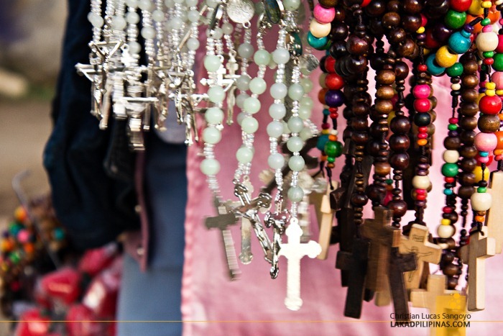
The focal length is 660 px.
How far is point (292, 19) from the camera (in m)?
0.326
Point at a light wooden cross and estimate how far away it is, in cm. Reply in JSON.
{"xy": [294, 262], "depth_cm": 34.1}
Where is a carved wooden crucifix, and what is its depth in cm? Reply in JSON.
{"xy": [477, 267], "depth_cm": 32.2}
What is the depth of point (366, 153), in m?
0.326
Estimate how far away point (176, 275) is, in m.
0.496
